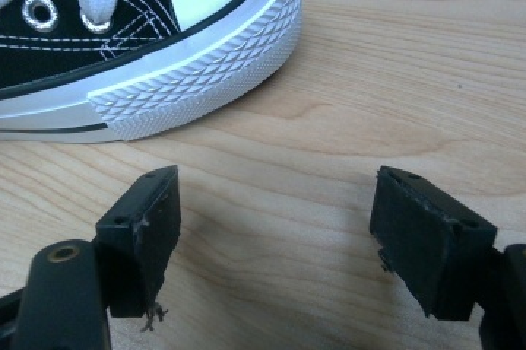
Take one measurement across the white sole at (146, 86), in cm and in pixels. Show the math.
Physical span ≈ 13.3 cm
Edges: (0, 139), (298, 32)
Apparent span = √((298 - 0)² + (139 - 32)²) = 317 px
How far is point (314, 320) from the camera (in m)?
0.094
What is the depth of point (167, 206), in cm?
8.4
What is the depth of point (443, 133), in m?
0.126
